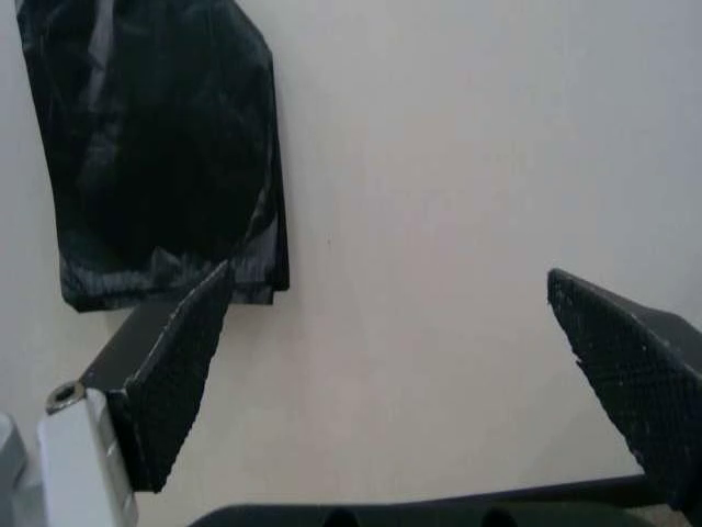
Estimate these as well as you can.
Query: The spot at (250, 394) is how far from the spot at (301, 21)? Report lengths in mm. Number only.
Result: 442
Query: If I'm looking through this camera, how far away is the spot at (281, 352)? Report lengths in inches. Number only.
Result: 23.2
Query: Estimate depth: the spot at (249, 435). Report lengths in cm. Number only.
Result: 62.2
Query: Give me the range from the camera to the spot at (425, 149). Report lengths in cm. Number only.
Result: 52.5
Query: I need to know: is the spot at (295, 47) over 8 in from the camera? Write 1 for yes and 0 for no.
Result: 1
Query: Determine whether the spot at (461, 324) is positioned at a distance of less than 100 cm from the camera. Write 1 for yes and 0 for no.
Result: 1
